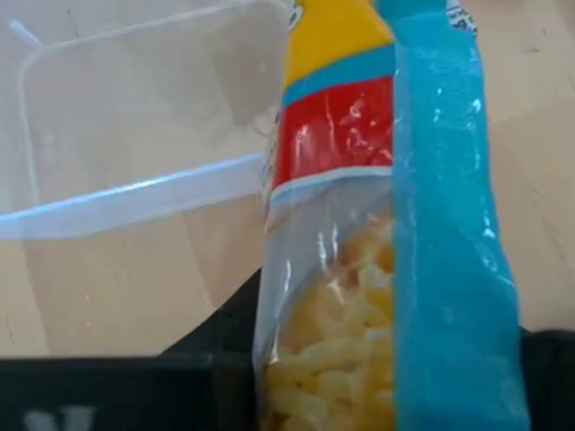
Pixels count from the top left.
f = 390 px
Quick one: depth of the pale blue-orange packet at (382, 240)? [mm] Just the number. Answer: 59
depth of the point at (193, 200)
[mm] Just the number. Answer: 223
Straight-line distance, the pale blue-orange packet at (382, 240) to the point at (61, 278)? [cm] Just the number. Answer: 21.5
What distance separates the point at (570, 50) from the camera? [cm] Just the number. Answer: 22.9
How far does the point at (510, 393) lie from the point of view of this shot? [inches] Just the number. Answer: 1.8
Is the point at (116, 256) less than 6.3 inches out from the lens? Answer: No.
